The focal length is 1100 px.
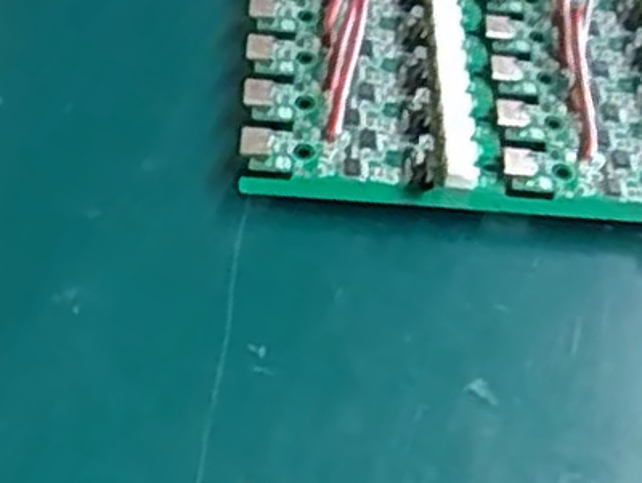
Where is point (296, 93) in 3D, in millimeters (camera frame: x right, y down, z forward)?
(-6, -37, 272)

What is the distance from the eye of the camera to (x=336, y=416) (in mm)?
230

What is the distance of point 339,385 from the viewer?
0.23m

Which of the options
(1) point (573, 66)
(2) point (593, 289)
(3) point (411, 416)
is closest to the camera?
(3) point (411, 416)

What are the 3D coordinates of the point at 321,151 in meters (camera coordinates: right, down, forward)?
(0.000, -0.022, 0.262)

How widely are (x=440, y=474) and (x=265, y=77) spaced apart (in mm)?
109

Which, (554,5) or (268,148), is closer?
(268,148)

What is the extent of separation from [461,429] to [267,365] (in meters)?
0.04

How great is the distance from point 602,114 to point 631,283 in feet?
0.15

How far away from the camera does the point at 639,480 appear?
0.754 ft

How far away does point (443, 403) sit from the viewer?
0.770ft

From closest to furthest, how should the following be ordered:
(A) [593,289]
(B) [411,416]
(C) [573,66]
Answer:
(B) [411,416] → (A) [593,289] → (C) [573,66]

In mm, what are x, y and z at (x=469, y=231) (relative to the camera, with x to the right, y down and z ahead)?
(35, -2, 261)

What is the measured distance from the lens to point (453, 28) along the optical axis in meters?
0.29

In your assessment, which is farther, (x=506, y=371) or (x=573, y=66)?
(x=573, y=66)

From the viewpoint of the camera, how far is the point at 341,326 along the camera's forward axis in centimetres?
24.4

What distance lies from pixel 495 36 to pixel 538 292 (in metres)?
0.08

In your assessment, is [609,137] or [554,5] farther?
[554,5]

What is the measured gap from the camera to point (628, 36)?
295 millimetres

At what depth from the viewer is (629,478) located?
9.04 inches

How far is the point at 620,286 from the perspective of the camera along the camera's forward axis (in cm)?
25.9
